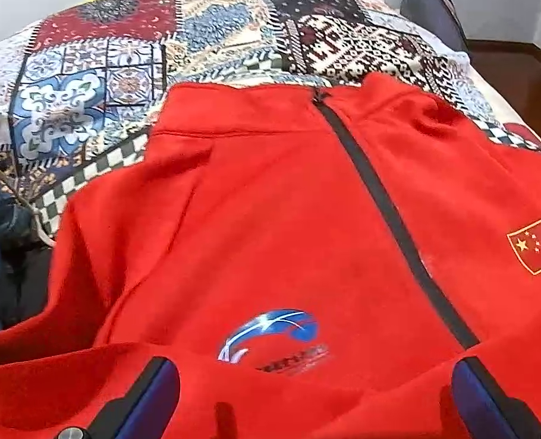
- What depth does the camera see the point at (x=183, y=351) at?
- 16.1cm
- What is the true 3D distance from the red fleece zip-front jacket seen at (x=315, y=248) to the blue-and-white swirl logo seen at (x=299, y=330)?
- 4.8cm
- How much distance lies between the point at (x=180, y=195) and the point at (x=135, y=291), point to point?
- 7.3cm
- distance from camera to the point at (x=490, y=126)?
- 32.3cm
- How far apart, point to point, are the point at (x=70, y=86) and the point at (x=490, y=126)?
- 49.6cm
